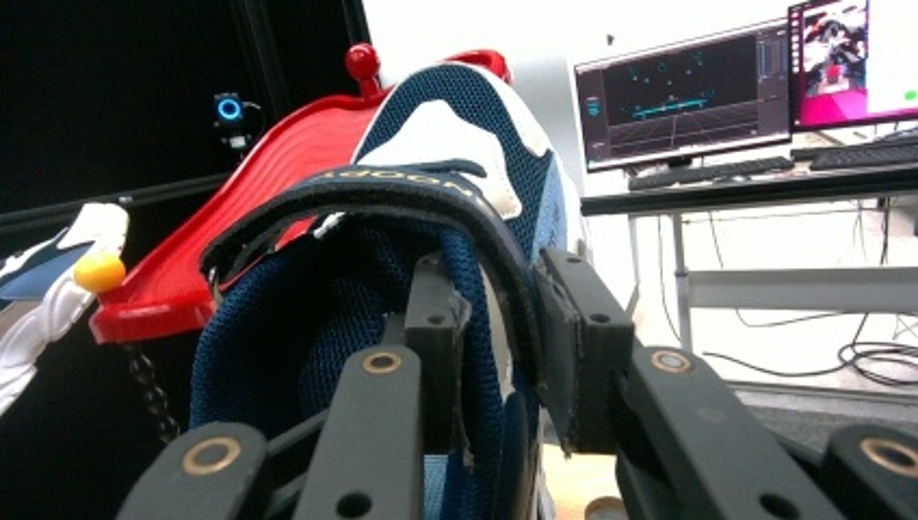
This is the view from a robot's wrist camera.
- What's the monitor at pixel <683, 100>'s width?
1: 0.5 metres 2: 0.3 metres
- 2
- Tell me how far into the scene the monitor at pixel <683, 100> sits, measured from the camera.
1: 0.6 metres 2: 2.2 metres 3: 1.5 metres 4: 1.0 metres
- 3
